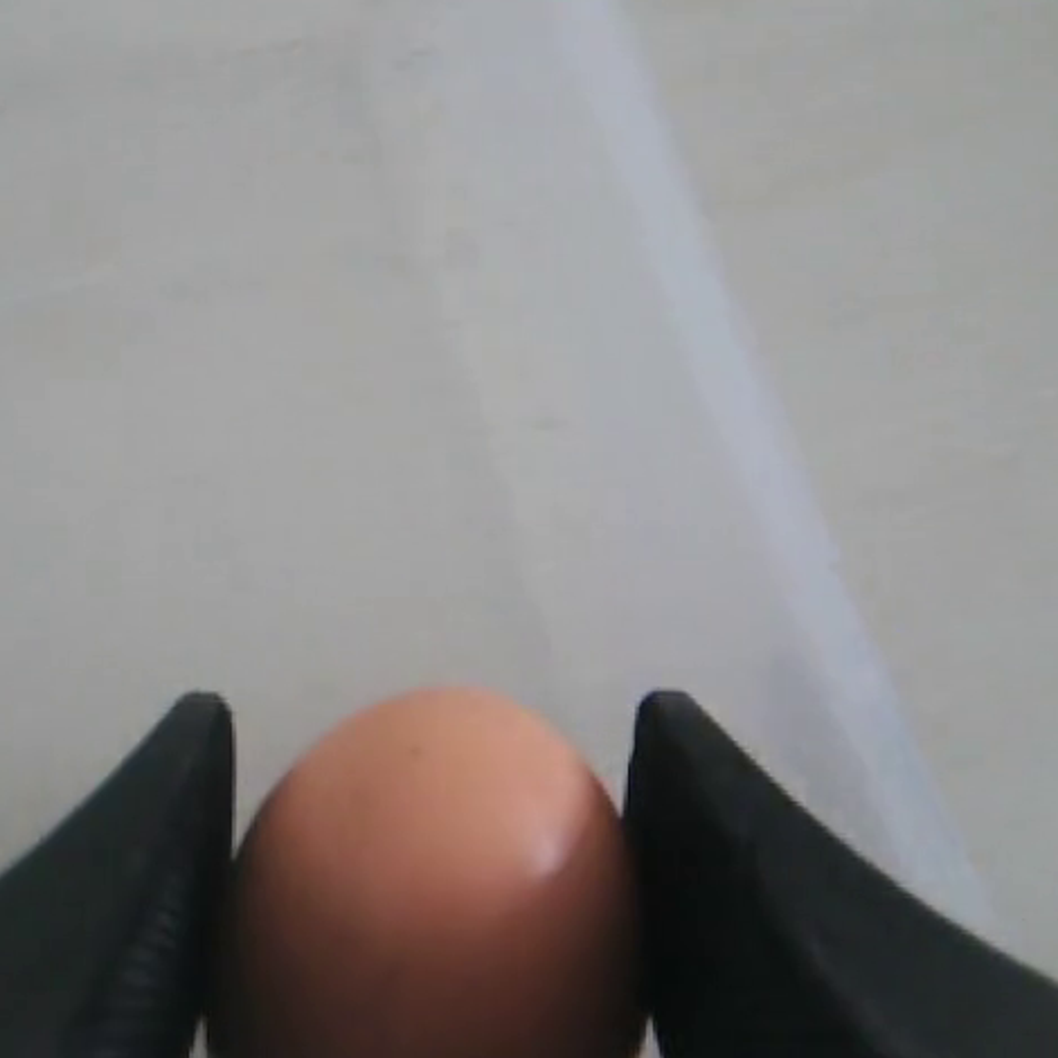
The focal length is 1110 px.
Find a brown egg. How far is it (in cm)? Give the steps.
Position in the image: (437, 890)
Endpoints: (237, 876), (631, 876)
Apparent size = 631 - 237 = 394 px
Physical size ≈ 3.6 cm
Distance from the camera = focal length · physical size / apparent size = 1110 · 3.6 / 394 = 10.1 cm
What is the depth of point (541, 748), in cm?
10.5
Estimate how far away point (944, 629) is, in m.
0.167
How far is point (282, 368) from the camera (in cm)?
18.4
